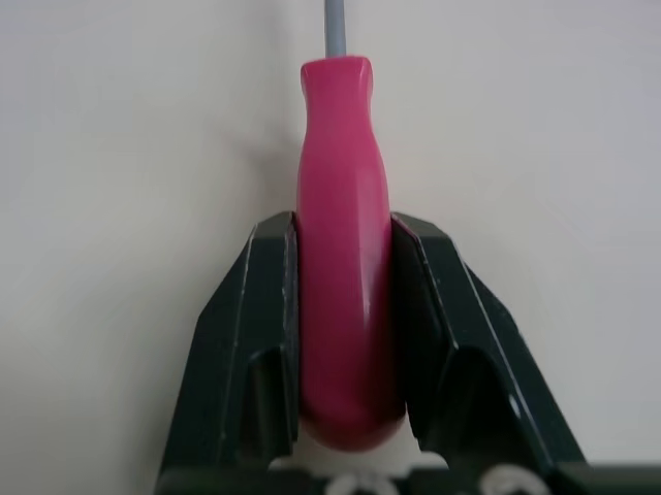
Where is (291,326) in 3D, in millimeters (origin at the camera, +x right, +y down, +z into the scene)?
(-6, 12, 62)

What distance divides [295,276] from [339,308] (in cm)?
1.0

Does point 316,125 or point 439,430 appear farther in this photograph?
point 316,125

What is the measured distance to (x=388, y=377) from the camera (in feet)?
0.225

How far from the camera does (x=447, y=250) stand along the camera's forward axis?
0.222 ft

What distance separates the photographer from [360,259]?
74 millimetres

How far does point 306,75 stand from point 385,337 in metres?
0.064

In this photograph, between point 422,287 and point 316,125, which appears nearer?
point 422,287

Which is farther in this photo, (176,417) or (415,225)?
(415,225)

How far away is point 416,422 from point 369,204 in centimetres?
4.0

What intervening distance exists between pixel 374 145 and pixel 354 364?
0.156 ft

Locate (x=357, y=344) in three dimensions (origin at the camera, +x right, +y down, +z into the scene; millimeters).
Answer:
(4, 16, 68)

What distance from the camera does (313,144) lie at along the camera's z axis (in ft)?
0.287

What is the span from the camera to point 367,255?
0.075 meters

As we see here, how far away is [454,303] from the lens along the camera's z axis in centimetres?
6.0

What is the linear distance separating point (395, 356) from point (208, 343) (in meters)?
0.032

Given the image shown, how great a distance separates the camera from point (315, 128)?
0.089 metres

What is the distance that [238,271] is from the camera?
6.5 centimetres

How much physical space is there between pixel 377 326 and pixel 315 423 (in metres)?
0.019

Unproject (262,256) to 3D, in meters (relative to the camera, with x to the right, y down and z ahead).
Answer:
(-0.011, 0.001, 0.067)

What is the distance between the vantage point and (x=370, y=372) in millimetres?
68
